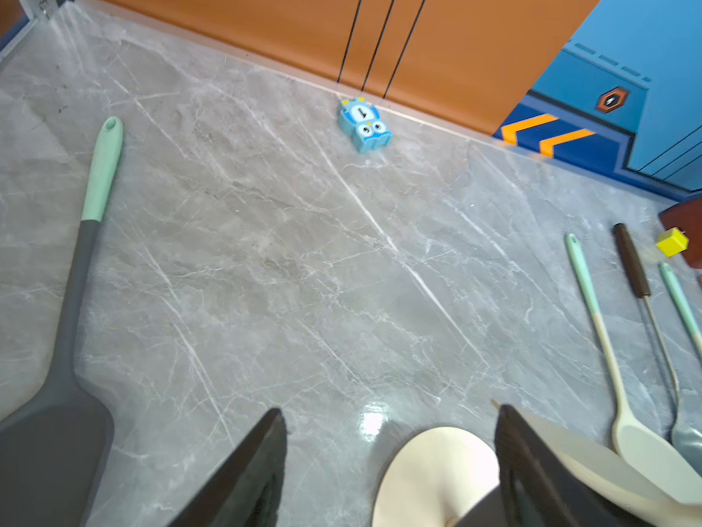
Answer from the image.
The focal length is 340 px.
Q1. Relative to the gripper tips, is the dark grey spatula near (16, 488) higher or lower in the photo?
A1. lower

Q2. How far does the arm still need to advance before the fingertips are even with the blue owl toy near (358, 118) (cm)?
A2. 38.5 cm

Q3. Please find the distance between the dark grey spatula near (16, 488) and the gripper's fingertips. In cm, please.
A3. 24.5 cm

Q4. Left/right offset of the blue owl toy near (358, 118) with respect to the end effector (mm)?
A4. left by 45 mm

